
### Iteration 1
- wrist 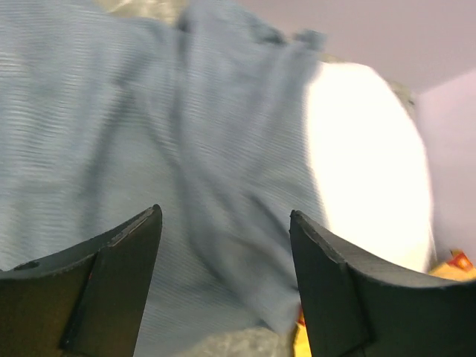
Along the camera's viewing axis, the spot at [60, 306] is 66 mm out.

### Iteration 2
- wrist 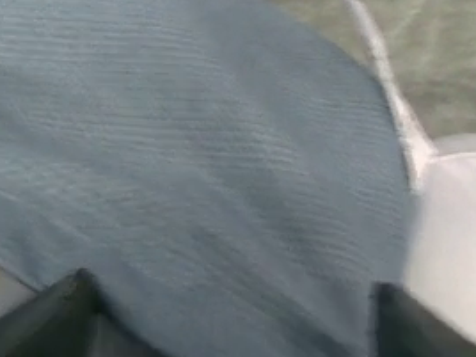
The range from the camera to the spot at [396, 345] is 122 mm.
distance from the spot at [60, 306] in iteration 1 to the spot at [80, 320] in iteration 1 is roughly 11 mm
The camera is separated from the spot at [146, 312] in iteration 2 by 157 mm.
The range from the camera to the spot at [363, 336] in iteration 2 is 176 mm.
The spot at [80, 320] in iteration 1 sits 75 mm from the camera.
